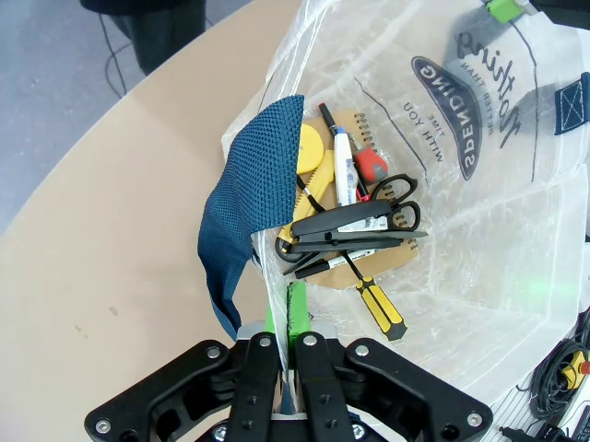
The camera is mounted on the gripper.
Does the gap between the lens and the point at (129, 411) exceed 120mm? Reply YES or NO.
NO

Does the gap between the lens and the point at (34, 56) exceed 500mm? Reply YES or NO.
YES

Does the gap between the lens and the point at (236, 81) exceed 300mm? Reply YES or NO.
YES

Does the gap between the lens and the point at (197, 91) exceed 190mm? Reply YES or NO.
YES

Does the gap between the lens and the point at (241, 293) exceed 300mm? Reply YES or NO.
YES

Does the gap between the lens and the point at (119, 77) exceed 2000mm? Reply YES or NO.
NO

